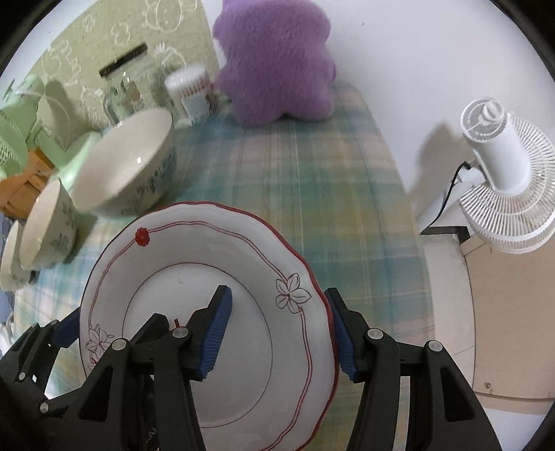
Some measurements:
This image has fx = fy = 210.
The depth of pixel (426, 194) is 56.7 centimeters.
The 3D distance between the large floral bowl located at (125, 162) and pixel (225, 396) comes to 23.8 centimeters.
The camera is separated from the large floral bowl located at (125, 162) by 18.2 centimeters.
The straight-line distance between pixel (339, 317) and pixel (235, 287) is 6.5 centimeters.
